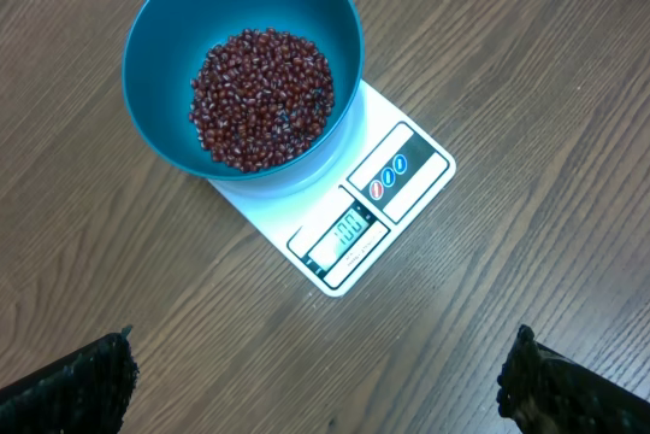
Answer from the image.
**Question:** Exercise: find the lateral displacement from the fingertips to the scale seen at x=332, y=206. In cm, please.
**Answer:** It comes to 0.6 cm right.

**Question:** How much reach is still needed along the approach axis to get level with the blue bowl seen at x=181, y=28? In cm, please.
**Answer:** About 26.4 cm, forward only.

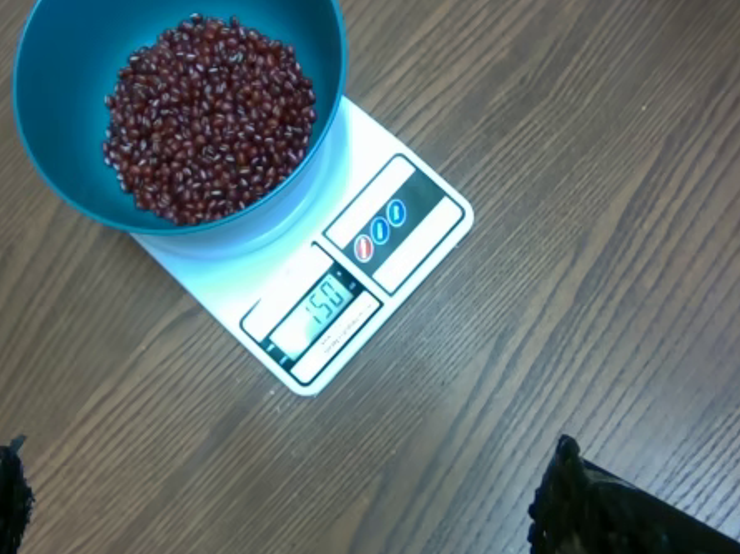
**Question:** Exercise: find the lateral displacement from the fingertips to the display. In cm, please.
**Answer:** It comes to 2.2 cm right.

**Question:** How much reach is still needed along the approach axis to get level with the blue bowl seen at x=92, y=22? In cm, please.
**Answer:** About 26.5 cm, forward only.

